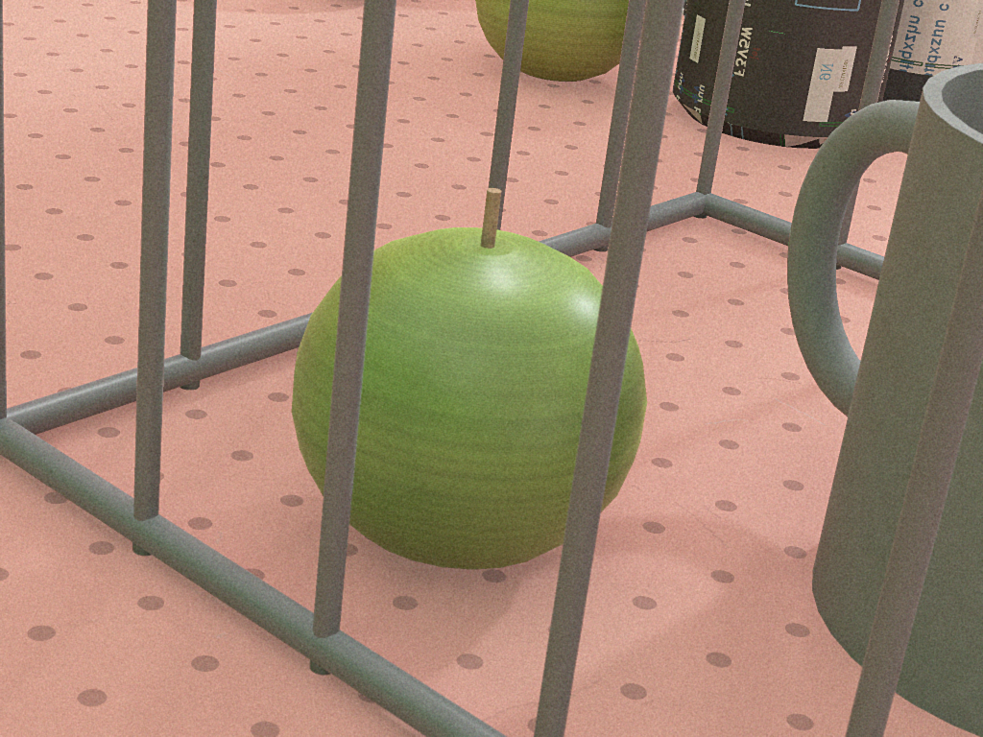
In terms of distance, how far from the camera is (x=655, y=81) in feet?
0.66

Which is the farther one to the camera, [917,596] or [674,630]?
[674,630]

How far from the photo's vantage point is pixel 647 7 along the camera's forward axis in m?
0.20

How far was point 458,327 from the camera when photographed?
0.28 metres

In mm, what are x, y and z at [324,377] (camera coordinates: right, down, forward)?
(-28, 2, 285)

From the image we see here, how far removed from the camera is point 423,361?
27.5 centimetres

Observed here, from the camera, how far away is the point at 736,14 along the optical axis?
47.0 centimetres

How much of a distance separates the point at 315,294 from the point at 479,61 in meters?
0.23

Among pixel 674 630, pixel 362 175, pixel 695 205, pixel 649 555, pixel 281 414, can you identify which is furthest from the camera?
pixel 695 205

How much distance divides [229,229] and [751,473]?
0.538 ft

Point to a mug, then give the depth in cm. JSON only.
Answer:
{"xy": [899, 383], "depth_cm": 27.8}

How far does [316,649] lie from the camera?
27.0 centimetres

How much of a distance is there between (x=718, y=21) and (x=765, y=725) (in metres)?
0.34

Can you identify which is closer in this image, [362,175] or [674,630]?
[362,175]

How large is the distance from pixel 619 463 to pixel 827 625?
50 mm

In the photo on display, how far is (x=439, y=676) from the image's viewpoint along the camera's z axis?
277 mm

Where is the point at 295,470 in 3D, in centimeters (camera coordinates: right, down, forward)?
(-3.9, 2.0, 33.3)

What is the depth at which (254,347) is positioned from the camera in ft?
1.21
